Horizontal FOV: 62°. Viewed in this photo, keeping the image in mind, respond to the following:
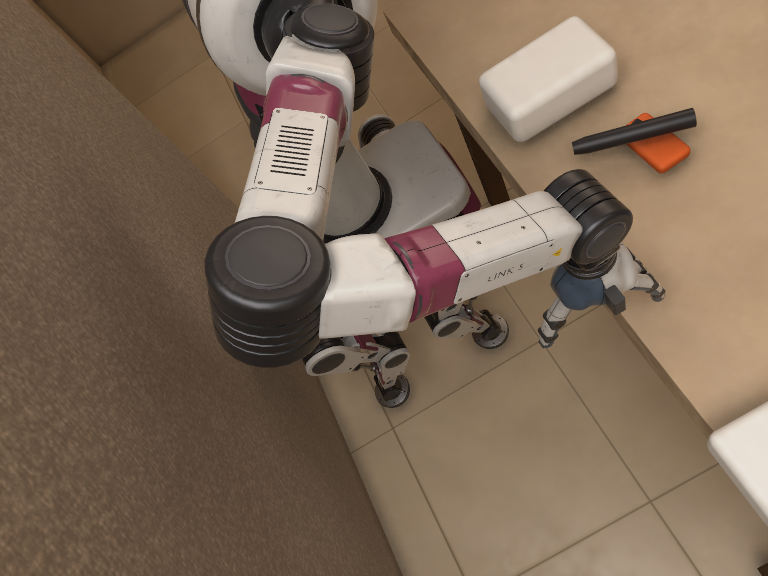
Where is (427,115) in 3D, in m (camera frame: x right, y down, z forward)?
(0.143, -0.567, 2.091)

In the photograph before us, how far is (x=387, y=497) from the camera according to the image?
5.263 feet

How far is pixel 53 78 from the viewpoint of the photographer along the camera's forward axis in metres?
1.269

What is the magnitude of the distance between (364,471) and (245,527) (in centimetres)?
71.9

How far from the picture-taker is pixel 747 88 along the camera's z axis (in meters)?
0.940

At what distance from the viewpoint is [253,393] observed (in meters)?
1.296

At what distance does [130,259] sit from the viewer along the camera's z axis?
1.123 metres

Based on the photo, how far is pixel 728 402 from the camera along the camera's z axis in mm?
774

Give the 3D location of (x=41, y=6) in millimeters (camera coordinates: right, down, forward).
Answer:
(-1401, -1152, 2602)

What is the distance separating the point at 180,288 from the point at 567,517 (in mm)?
987

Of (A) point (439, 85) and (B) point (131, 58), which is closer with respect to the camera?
(A) point (439, 85)

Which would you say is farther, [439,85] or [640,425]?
[640,425]

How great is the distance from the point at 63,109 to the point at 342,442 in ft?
3.314

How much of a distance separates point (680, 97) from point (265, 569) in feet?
3.115

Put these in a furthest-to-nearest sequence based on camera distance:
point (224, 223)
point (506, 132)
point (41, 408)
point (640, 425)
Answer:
point (224, 223)
point (640, 425)
point (506, 132)
point (41, 408)

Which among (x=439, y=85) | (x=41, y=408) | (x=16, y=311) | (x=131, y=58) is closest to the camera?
(x=41, y=408)

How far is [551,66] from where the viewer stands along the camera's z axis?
0.982 m

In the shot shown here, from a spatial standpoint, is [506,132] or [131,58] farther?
[131,58]

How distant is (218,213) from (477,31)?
95.5 centimetres

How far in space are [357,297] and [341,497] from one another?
1037 mm

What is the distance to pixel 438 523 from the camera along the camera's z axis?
60.41 inches

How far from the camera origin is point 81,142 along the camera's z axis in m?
1.216

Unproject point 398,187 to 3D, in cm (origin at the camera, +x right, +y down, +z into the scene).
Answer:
(3.0, -20.5, 129.5)
